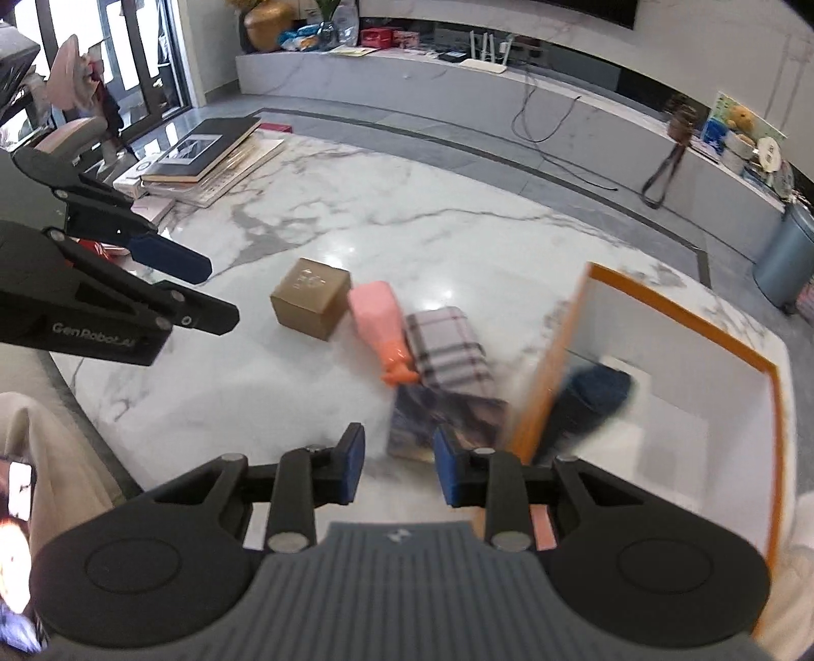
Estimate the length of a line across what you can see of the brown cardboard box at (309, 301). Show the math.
Actual size ≈ 7.1 cm
Endpoints: (297, 331), (324, 264)
Apparent size = √((324 - 297)² + (331 - 264)²) = 72 px
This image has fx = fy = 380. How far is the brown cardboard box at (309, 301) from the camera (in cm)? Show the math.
Distance from the camera = focal length · actual size / apparent size = 380 · 7.1 / 72 = 37.5 cm
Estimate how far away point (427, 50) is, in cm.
153.1
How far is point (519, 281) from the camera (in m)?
0.42
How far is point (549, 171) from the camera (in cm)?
137.8
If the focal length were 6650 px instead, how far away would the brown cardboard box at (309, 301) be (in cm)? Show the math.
Distance from the camera = focal length · actual size / apparent size = 6650 · 7.1 / 72 = 655.8 cm
